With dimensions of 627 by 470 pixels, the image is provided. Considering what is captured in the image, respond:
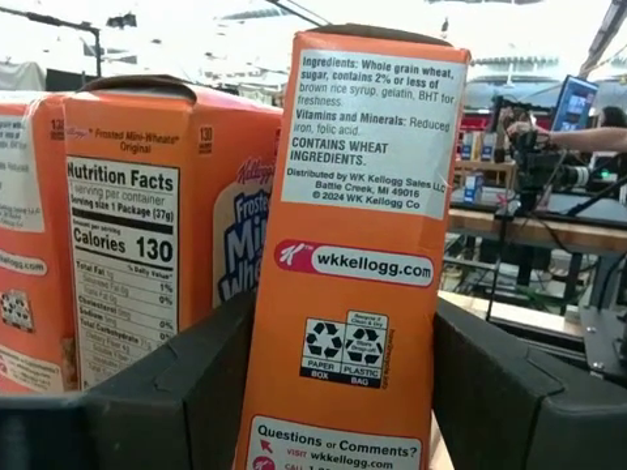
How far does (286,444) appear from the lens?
9.0 cm

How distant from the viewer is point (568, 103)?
2626 millimetres

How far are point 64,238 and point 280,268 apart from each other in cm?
8.1

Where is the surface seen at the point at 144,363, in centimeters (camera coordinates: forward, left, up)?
(6.7, 2.7, -2.1)

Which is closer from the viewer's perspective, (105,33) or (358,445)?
(358,445)

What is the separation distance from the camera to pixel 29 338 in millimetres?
140

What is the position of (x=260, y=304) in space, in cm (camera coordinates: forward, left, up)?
(9.2, 1.2, -1.5)

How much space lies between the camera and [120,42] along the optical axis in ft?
15.45

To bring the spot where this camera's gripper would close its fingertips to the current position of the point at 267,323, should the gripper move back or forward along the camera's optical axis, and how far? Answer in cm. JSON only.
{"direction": "back", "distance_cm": 1.8}

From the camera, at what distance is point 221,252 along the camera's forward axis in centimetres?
11.7

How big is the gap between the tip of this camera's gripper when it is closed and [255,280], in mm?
39

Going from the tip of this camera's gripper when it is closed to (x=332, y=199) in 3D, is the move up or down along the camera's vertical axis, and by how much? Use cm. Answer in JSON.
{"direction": "up", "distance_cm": 2.8}

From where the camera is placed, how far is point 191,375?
2.50 inches

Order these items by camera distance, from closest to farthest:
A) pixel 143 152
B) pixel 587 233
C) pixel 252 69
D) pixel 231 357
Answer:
pixel 231 357
pixel 143 152
pixel 587 233
pixel 252 69

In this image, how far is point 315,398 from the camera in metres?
0.09

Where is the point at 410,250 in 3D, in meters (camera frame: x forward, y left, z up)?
(0.089, -0.020, -0.003)

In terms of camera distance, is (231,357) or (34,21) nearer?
(231,357)

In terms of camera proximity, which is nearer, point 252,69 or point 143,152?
point 143,152

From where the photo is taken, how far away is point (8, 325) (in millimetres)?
143

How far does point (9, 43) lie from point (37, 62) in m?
0.27

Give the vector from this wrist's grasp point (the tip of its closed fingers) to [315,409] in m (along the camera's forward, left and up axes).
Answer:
(-0.020, 0.006, -0.017)

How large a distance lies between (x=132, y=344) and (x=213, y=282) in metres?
0.03

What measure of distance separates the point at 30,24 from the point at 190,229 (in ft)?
17.46

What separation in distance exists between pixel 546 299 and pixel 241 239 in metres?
2.70

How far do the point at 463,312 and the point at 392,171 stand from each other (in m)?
0.03

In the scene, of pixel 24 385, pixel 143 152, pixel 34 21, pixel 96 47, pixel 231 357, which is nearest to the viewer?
pixel 231 357

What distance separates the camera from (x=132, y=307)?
4.42 inches
